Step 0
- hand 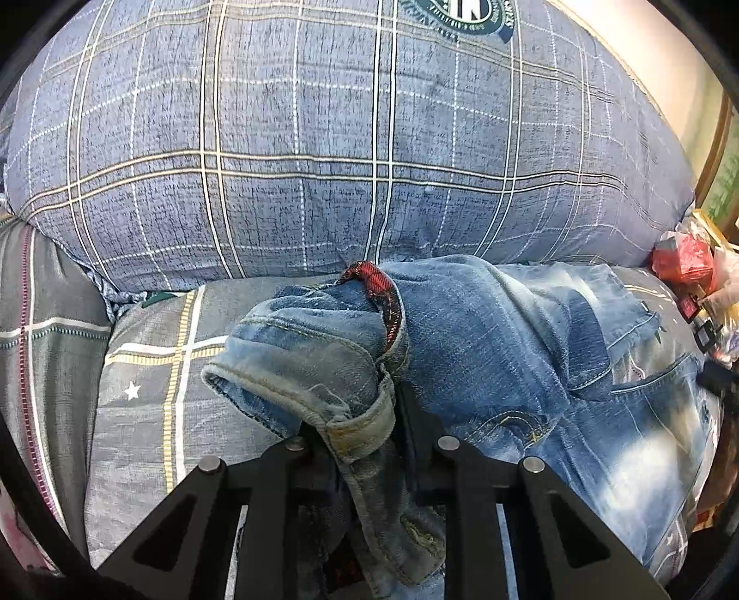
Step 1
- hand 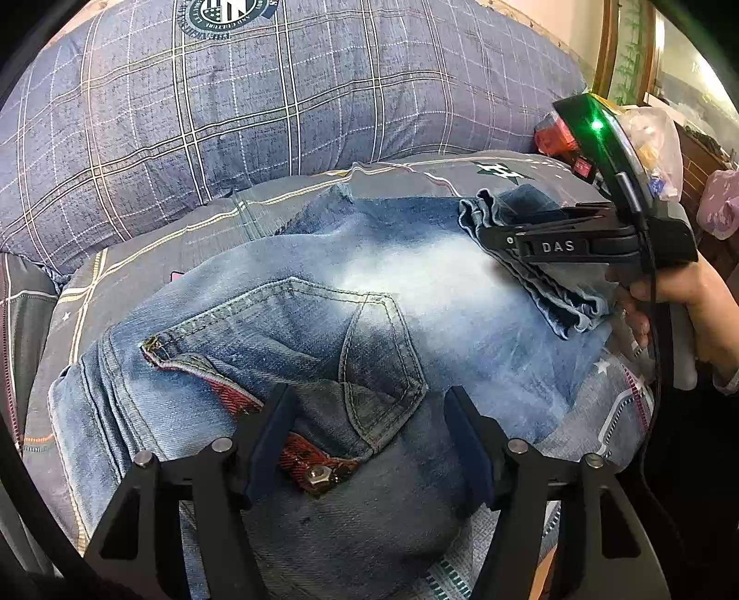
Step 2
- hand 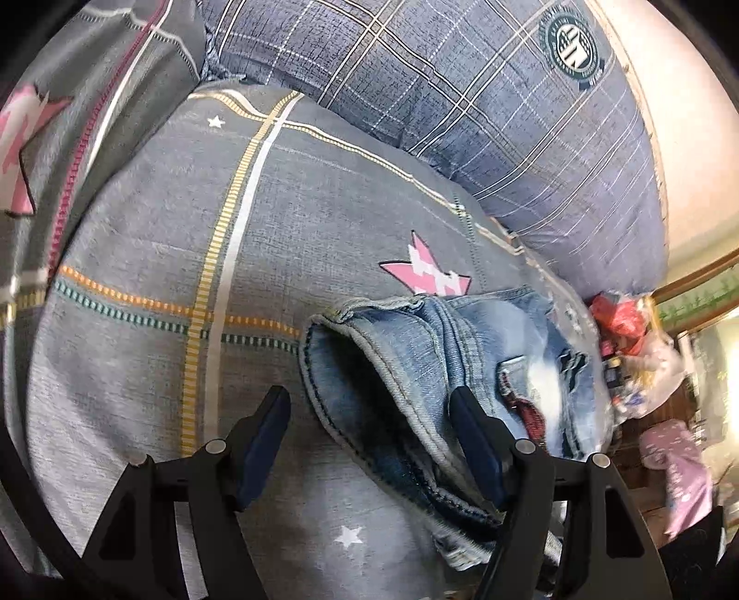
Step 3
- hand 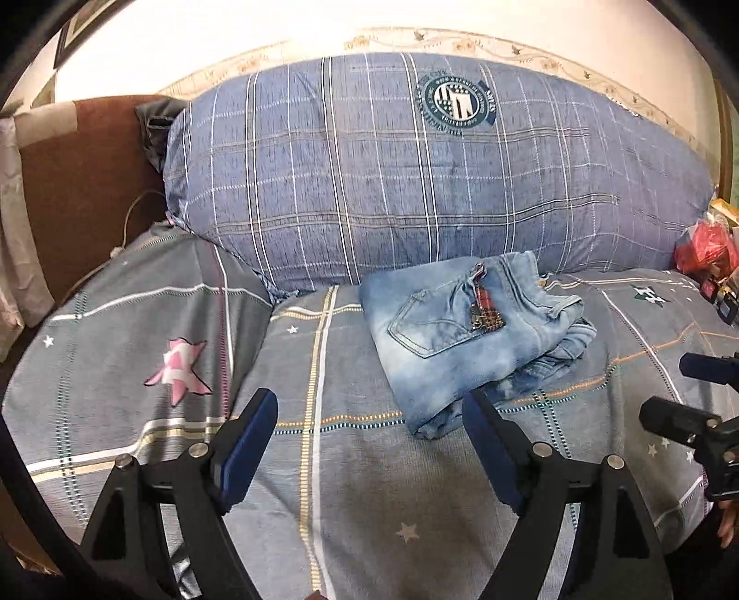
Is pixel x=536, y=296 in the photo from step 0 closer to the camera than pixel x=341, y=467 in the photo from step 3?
yes
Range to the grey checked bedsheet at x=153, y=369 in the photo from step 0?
180 millimeters
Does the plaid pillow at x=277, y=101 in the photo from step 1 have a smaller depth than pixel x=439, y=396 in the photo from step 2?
no
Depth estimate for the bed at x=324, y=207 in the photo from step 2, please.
191 millimeters
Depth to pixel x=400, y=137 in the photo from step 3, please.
413 millimeters
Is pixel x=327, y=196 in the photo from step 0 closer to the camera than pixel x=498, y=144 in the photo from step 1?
yes
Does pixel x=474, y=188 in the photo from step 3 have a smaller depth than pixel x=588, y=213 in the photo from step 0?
no
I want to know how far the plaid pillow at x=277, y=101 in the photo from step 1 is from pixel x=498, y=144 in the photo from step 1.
519 millimeters
